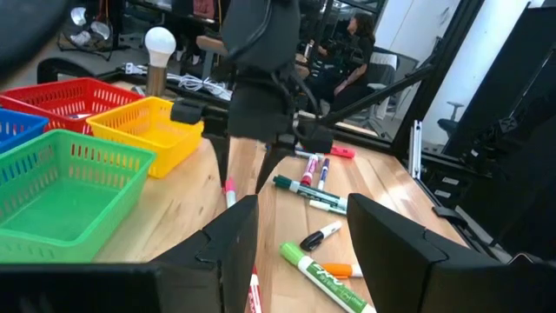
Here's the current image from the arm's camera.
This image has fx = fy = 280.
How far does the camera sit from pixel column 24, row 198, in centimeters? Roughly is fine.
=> ~28 centimeters
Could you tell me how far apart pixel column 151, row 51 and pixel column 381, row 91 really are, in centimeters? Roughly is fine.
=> ~52 centimeters
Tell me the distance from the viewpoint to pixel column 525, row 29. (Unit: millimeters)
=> ~2443 millimeters
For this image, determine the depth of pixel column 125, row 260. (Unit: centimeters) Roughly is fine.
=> ~26 centimeters
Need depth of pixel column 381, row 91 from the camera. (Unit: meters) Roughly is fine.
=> ~0.68 meters
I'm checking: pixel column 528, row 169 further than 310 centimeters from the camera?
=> no
